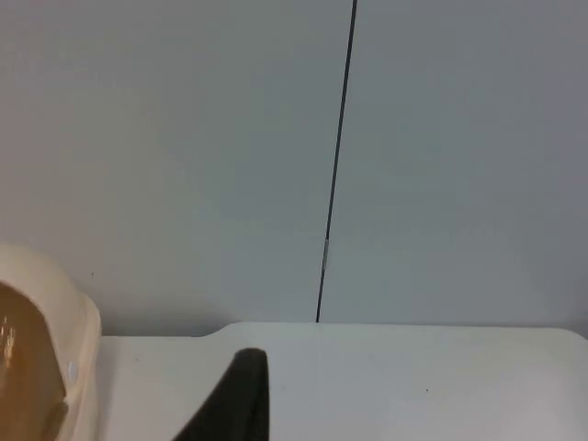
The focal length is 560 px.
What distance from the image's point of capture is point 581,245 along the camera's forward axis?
69.8 cm

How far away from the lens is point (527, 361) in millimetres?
738

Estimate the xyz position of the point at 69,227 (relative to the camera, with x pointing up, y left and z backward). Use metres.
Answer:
(0.011, 0.258, -0.652)

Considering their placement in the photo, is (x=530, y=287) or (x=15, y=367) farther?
(x=530, y=287)

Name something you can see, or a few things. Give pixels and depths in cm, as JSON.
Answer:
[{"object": "grey partition wall", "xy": [412, 157], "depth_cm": 61.0}]

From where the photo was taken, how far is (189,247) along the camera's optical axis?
67.7 centimetres

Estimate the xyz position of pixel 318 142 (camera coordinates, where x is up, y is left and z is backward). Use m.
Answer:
(0.100, -0.027, -0.593)

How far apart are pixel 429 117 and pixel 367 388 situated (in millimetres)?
329

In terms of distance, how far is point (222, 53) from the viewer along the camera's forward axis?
1.740 ft

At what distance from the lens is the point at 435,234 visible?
680mm

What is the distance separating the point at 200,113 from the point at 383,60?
187 mm

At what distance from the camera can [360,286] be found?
0.730m

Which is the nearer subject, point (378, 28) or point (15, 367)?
point (15, 367)

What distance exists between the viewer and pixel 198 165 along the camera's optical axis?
606 millimetres

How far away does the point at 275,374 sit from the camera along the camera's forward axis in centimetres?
69.2

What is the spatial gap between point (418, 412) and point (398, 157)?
0.298m

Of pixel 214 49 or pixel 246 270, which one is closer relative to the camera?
pixel 214 49

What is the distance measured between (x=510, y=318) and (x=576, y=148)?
10.59 inches
